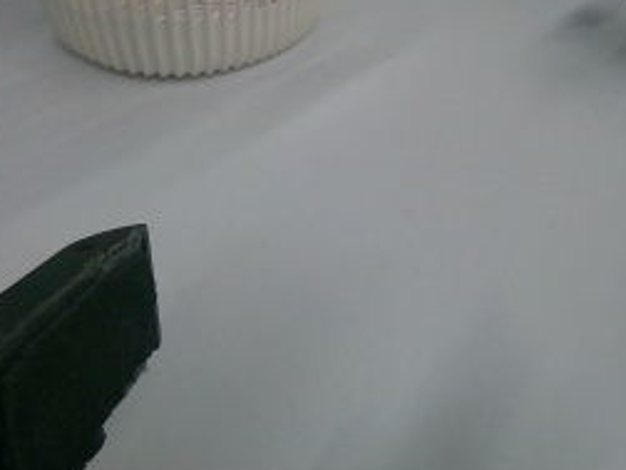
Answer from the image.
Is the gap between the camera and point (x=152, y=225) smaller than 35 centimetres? Yes.
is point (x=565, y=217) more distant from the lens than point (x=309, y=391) Yes.
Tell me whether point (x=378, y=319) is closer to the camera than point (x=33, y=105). Yes.
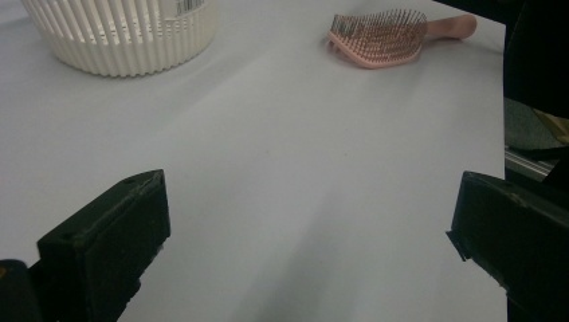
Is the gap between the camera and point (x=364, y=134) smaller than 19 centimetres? No.
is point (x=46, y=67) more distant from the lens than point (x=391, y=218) Yes.
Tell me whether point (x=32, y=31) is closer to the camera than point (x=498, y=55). Yes.
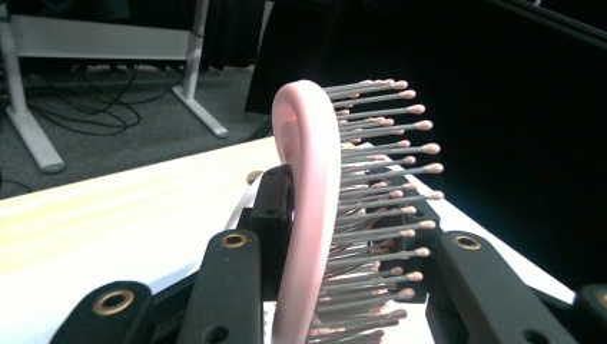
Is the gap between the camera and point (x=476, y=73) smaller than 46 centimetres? No.
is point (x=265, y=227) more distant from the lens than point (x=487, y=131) No.
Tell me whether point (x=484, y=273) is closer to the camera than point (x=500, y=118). Yes.
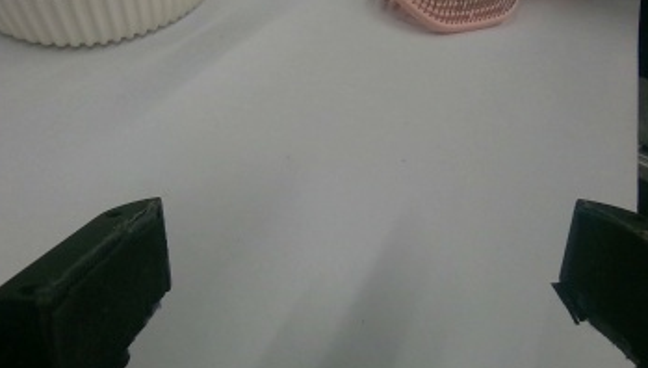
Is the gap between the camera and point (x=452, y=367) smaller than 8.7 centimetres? No.
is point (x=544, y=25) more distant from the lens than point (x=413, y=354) Yes.
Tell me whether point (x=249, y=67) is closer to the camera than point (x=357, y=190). No.
